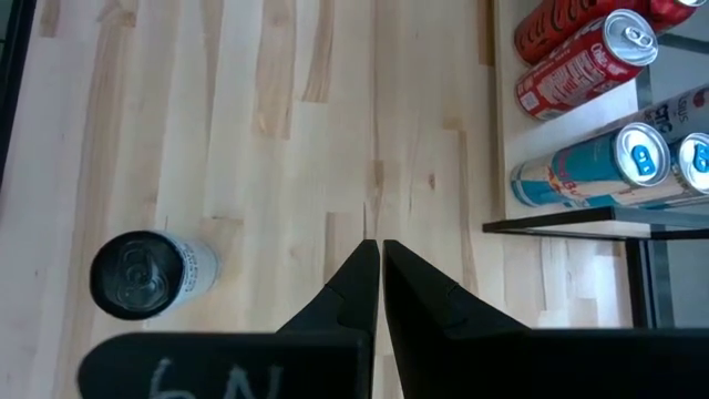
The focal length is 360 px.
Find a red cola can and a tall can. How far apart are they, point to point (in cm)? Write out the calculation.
Red cola can: at (602, 57), depth ≈ 31.7 cm
Tall can: at (616, 162), depth ≈ 28.0 cm
Offset in the image plane ≈ 9.8 cm
Depth offset = 31.7 - 28.0 = 3.7 cm
Distance = sqrt(offset in the image plane^2 + depth offset^2) = sqrt(9.8^2 + 3.7^2) = 10.5 cm
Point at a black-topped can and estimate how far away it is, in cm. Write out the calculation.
Location: (153, 267)
Edges: (154, 231), (154, 315)
Size in pixels = 315 - 231 = 84 px
Real size ≈ 5.2 cm
Distance from the camera = focal length * real size / size in pixels = 360 * 5.2 / 84 = 22.3 cm
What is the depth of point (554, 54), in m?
0.363
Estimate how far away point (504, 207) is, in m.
0.405
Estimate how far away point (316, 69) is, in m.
0.433
